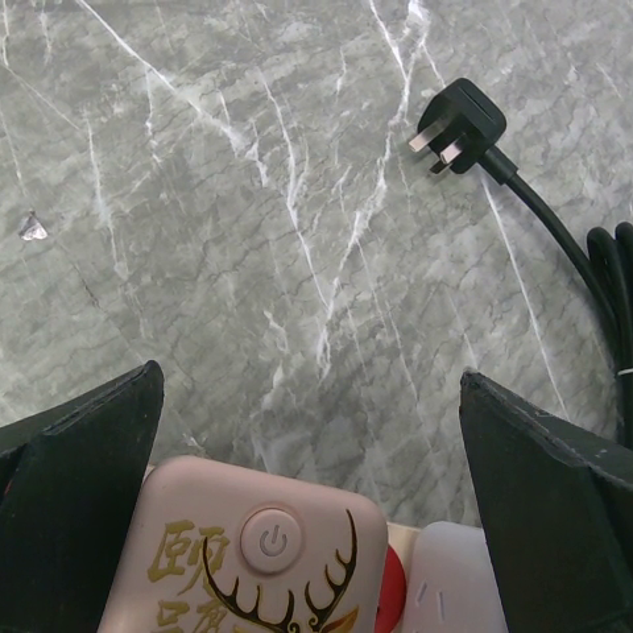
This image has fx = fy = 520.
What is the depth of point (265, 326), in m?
0.215
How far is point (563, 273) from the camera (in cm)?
26.8
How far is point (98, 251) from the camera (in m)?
0.204
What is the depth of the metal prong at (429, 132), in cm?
24.1
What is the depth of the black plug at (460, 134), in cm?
24.6
